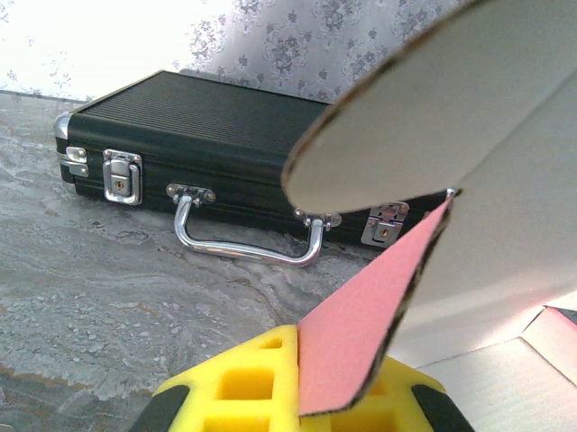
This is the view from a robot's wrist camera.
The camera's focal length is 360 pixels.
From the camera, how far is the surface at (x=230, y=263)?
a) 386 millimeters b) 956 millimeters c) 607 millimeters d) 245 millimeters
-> d)
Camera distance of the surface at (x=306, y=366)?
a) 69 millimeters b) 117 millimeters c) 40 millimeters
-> a)
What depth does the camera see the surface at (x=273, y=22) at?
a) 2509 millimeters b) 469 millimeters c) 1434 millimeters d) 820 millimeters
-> b)
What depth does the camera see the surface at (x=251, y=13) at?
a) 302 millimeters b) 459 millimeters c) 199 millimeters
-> b)
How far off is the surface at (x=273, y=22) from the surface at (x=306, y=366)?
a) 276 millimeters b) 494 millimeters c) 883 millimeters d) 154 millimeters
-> b)
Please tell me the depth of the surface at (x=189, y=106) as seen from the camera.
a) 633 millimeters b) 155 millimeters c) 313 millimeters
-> c)
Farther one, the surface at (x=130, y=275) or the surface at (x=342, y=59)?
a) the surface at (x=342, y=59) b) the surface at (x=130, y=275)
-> a)
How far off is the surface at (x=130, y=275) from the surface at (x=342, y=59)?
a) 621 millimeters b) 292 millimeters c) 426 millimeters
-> c)
